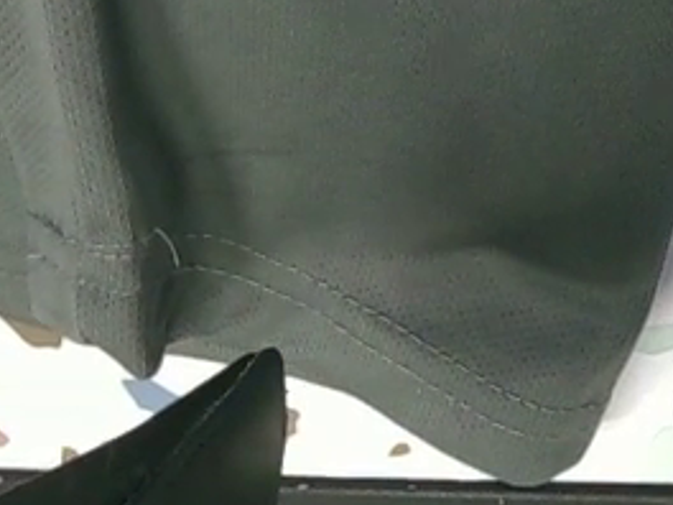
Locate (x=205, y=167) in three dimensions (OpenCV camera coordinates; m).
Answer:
(-0.021, -0.014, 0.169)

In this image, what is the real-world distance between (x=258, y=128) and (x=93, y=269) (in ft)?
0.11

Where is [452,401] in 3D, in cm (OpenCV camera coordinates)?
(2.0, 2.5, 16.9)

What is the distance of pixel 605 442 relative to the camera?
0.604 ft

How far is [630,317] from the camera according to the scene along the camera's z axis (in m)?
0.15

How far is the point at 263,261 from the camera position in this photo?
17.5cm

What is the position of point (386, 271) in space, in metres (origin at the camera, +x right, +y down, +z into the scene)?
(0.009, 0.003, 0.167)

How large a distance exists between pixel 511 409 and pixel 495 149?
0.153ft

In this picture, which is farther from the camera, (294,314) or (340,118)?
(294,314)

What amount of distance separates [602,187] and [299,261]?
0.06 metres

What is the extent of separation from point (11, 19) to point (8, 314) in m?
0.07

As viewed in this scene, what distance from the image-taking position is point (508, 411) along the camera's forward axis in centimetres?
16.6

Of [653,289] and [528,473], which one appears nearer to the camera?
[653,289]

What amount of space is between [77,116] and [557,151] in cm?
7.1

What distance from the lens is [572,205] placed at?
144mm

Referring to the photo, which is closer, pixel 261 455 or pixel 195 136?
pixel 261 455

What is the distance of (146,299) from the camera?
6.57 inches

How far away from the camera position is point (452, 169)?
0.490ft

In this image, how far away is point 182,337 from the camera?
0.612ft

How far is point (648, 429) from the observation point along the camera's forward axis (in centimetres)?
17.8

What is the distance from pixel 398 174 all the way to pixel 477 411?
0.142 ft
